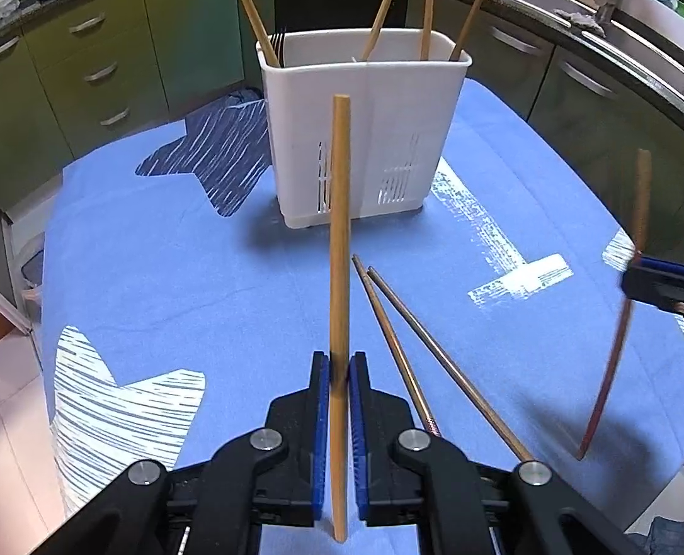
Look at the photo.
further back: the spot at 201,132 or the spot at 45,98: The spot at 45,98.
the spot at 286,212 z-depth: 321 millimeters.
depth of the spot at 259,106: 450 millimeters.
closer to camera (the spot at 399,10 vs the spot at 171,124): The spot at 171,124.
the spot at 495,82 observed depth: 782 millimeters.
